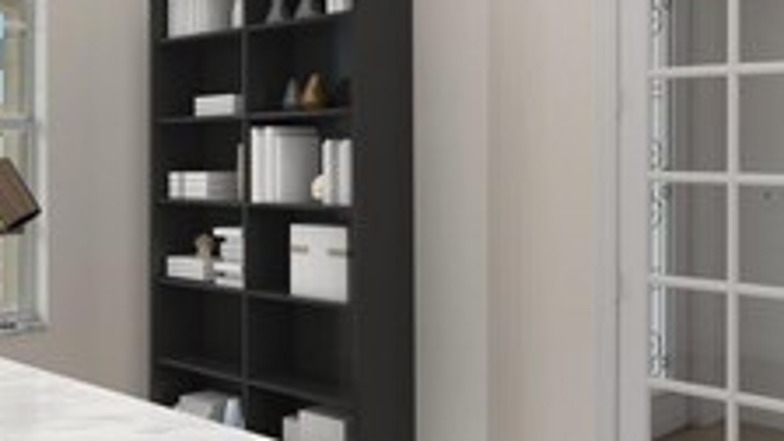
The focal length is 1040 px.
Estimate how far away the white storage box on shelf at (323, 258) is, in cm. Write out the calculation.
Endpoints: (319, 224), (319, 300)
Actual span ≈ 28.2 cm
Apparent span = 300 - 224 = 76 px
Depth = focal length × actual span / apparent span = 1040 × 28.2 / 76 = 385.9 cm
